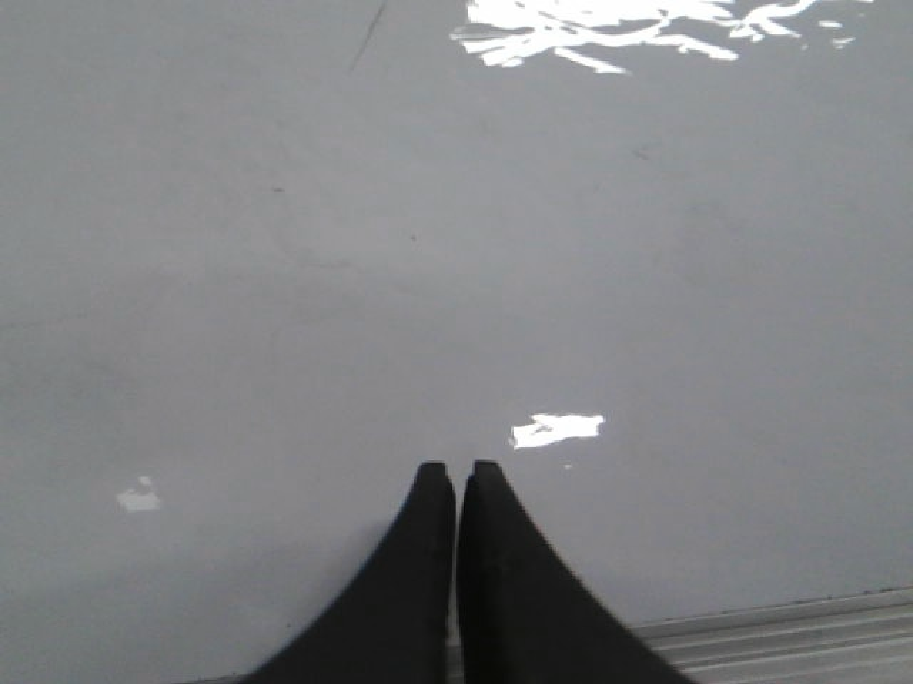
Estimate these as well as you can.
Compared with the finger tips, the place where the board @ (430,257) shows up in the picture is higher.
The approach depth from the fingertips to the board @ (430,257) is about 47 mm.
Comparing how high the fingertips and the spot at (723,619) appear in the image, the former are higher.
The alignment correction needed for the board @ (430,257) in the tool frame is 5 mm to the left and 31 mm up.
